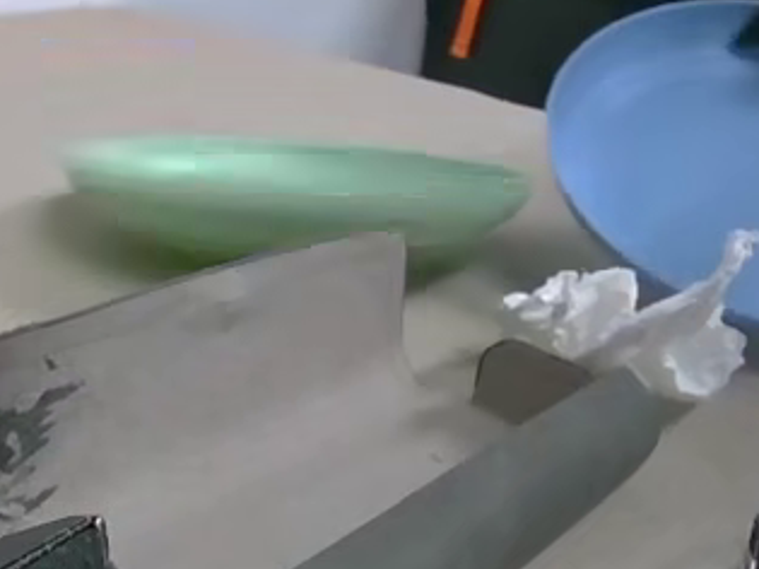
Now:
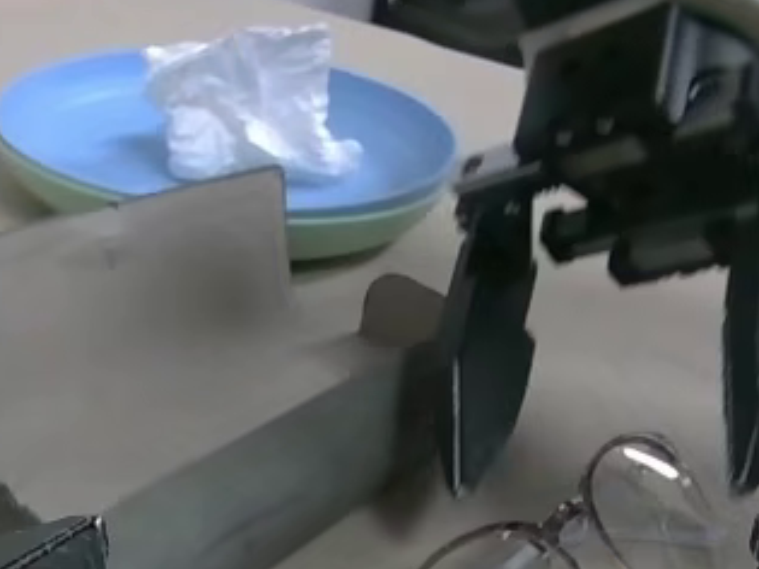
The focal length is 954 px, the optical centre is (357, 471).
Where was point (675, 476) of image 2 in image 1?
out of view
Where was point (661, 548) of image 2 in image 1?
out of view
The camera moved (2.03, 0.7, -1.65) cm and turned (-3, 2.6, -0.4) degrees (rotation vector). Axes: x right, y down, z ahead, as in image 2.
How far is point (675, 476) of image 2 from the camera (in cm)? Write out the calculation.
In image 1: out of view, so can't triangulate
Depth ≈ 25.7 cm
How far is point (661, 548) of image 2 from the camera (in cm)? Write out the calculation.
In image 1: out of view, so can't triangulate
Depth ≈ 23.1 cm
